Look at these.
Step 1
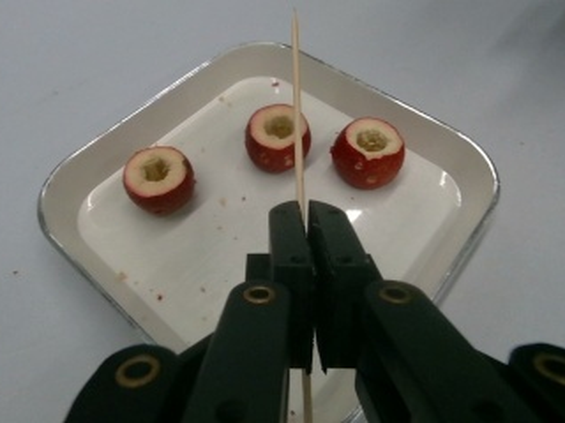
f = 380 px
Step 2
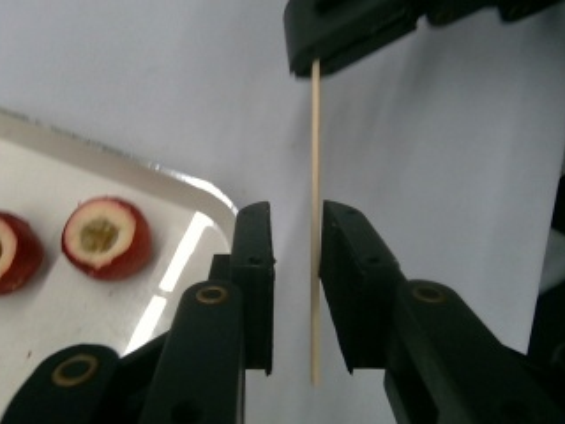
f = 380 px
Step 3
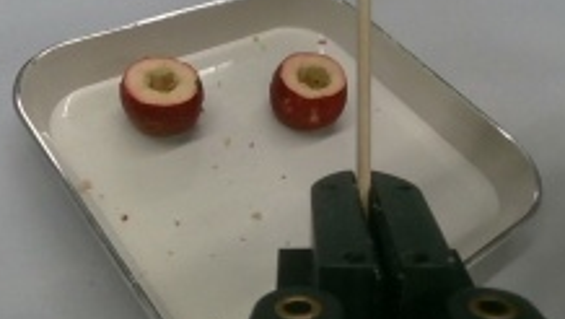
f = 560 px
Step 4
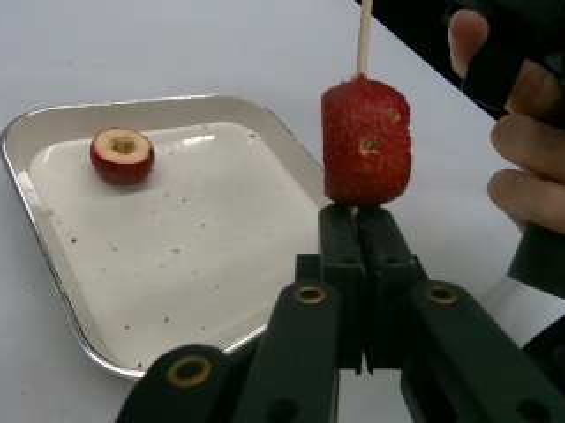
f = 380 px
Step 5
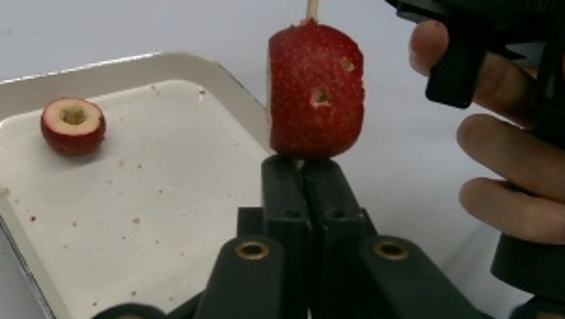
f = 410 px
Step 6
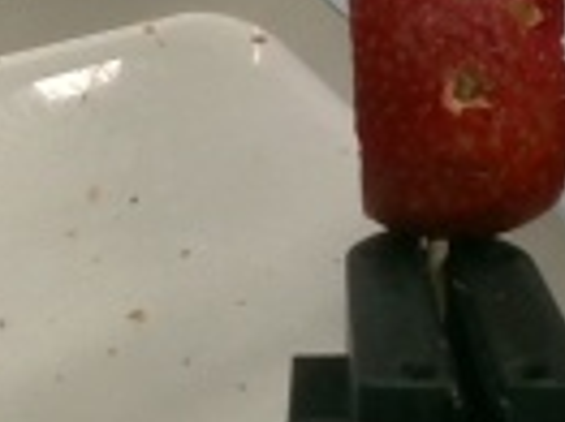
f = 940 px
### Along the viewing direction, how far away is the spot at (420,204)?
3.8 inches

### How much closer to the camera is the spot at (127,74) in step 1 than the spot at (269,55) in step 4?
5.4 inches

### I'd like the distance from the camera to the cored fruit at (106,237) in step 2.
5.2 inches

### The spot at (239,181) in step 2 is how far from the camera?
6.5 inches

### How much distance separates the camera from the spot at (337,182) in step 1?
7.0 inches

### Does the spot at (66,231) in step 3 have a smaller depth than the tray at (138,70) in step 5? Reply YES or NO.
YES

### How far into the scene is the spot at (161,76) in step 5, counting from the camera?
9.9 inches

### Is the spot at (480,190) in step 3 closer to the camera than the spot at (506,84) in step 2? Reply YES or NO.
NO

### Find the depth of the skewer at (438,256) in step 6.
4.0 inches

